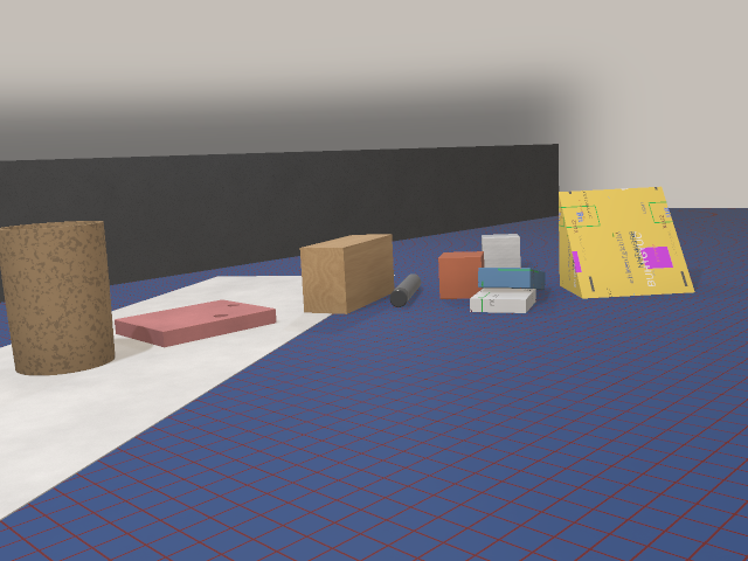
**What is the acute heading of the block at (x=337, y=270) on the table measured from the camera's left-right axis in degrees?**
67

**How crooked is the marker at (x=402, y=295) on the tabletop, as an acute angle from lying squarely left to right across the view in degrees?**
79

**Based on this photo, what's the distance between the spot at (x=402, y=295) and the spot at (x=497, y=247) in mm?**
262

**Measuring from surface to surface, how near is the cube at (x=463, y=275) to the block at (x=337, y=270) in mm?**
55

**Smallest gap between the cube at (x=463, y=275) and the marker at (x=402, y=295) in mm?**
27

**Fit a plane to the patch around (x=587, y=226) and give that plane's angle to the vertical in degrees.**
39

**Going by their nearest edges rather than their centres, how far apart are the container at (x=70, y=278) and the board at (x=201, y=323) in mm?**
37

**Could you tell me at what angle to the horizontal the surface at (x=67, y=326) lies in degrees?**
89

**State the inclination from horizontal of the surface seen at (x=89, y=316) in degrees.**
89

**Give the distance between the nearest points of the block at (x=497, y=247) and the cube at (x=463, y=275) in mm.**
160

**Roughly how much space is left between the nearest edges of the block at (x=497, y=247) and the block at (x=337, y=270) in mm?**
182

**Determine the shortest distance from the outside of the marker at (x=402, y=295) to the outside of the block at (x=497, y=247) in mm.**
134

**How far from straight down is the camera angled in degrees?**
81

